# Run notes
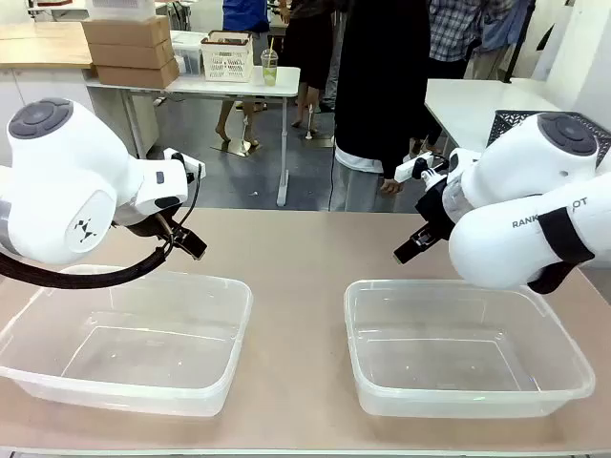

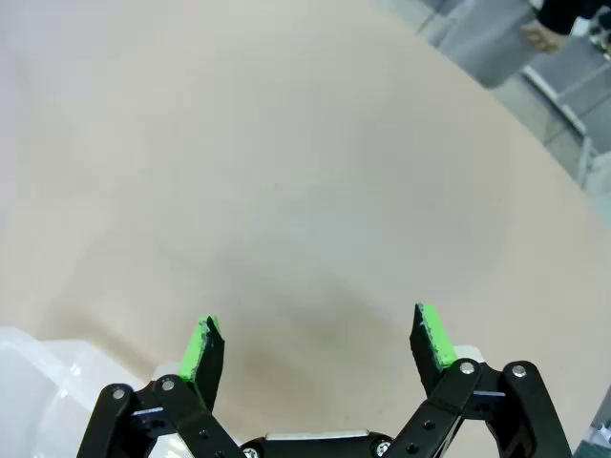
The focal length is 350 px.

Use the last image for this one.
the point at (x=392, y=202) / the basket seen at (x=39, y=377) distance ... 32 cm.
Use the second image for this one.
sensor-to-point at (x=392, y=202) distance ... 26 cm.
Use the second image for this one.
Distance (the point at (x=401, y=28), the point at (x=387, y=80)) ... 7 cm.
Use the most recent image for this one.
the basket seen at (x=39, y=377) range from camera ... 20 cm.
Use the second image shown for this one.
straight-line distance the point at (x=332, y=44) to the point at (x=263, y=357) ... 26 cm.
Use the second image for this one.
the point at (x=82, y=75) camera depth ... 24 cm.
